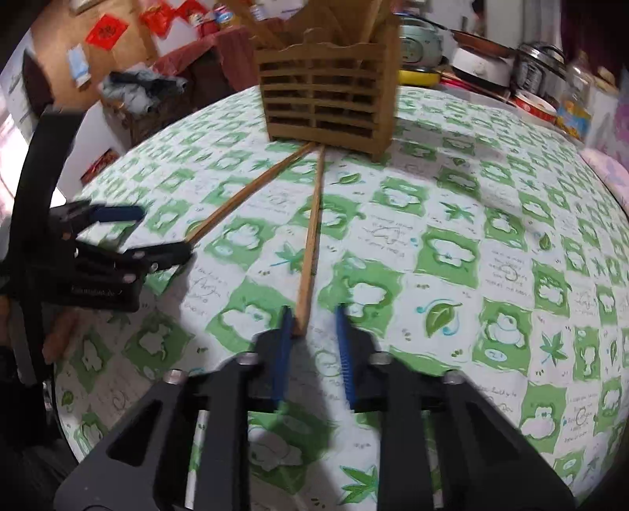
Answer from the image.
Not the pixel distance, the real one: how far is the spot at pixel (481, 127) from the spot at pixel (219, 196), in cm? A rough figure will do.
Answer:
I get 40 centimeters.
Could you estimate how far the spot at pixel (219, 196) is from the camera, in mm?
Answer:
That's 207 millimeters.
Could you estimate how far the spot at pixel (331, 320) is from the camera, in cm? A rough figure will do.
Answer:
About 13 centimeters.
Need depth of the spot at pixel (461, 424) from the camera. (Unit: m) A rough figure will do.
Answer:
Somewhere near 0.04 meters.
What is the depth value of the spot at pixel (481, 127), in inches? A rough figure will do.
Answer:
About 11 inches.
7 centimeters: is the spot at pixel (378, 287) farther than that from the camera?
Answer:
Yep
